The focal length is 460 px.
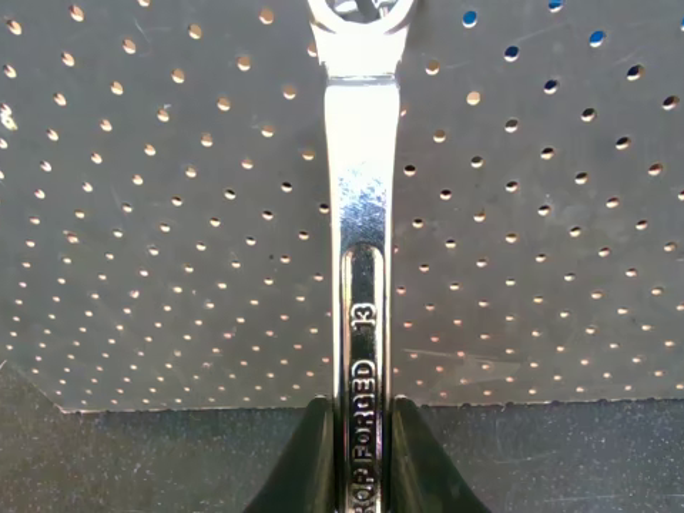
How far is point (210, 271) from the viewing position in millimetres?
234

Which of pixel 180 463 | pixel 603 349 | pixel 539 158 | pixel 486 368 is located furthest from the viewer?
pixel 180 463

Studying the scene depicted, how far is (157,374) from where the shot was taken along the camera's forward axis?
0.991ft

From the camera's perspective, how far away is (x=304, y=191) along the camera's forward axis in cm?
19.5

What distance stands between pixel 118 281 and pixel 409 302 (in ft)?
0.50

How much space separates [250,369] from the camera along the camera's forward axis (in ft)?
0.94

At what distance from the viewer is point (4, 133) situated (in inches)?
7.64

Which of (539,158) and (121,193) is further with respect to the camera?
(121,193)

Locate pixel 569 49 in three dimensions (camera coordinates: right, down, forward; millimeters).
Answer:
(73, -67, 147)

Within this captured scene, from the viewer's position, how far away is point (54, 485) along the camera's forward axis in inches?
12.55

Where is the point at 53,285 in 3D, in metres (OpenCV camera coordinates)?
(-0.158, 0.016, 0.255)

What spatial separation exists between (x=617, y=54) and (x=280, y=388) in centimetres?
24.8

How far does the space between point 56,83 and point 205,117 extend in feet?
0.19

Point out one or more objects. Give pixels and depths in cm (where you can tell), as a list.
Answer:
- dull grey perforated pegboard (117, 213): 21.6 cm
- steel wrench (361, 271)

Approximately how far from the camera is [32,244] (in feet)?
0.78

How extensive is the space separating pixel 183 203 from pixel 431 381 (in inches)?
6.73

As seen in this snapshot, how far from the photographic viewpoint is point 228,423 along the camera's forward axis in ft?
1.04

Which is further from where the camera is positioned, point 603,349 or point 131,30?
point 603,349
